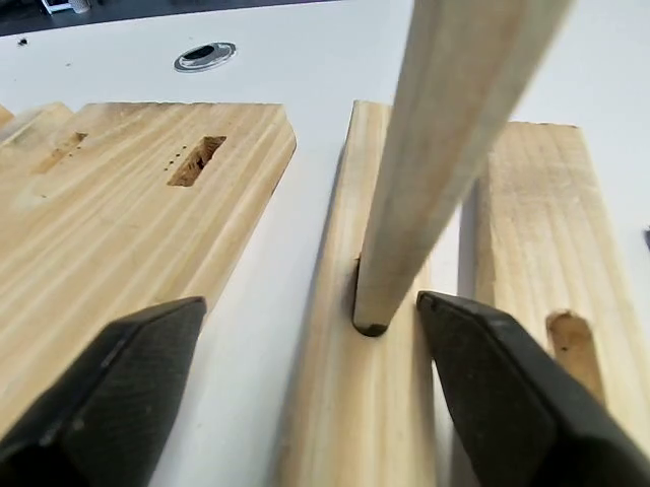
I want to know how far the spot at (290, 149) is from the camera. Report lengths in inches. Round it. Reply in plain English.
It's about 7in away.
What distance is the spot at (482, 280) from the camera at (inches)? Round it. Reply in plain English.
I'd estimate 4in.
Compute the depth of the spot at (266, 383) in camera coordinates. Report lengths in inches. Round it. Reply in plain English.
Looks like 4in.
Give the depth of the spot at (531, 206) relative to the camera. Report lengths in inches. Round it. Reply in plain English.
Roughly 5in from the viewpoint.
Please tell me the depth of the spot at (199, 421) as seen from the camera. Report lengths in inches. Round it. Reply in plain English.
The depth is 4in.
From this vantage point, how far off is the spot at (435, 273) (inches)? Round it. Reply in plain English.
Close to 5in.
